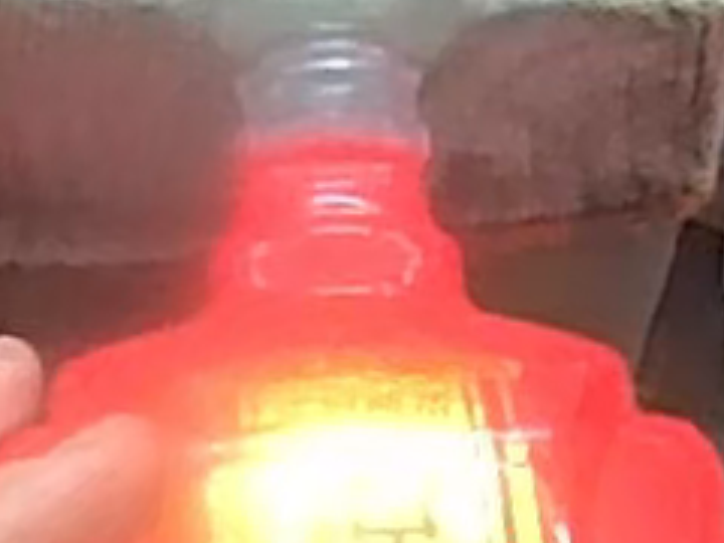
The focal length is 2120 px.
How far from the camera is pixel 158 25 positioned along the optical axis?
28.2 centimetres

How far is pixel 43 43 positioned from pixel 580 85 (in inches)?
2.88

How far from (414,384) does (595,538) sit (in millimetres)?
27

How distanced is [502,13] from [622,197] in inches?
1.76

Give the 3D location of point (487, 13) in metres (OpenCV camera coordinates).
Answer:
(0.017, -0.034, 0.283)

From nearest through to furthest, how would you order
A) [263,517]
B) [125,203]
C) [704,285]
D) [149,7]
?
[263,517], [149,7], [125,203], [704,285]

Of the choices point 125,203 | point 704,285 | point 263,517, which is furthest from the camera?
point 704,285

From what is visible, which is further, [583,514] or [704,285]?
[704,285]

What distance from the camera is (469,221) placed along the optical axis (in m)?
0.318

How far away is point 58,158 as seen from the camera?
0.304 m

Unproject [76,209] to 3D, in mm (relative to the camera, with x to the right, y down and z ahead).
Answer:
(-42, -9, 315)

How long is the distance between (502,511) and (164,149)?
8.8 cm

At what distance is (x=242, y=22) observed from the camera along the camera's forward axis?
28.6 cm

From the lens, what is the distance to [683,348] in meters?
0.429

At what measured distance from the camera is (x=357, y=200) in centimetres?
27.5

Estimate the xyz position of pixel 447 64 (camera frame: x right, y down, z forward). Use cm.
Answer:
(1.2, -2.8, 28.8)

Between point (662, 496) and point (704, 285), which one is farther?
point (704, 285)

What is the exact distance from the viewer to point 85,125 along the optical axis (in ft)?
0.974

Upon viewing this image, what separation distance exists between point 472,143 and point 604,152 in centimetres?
1.9

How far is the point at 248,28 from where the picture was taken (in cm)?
28.5

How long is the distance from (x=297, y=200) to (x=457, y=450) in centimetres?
5.0

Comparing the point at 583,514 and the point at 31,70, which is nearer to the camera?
the point at 583,514

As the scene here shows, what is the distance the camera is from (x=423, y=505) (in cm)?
23.6
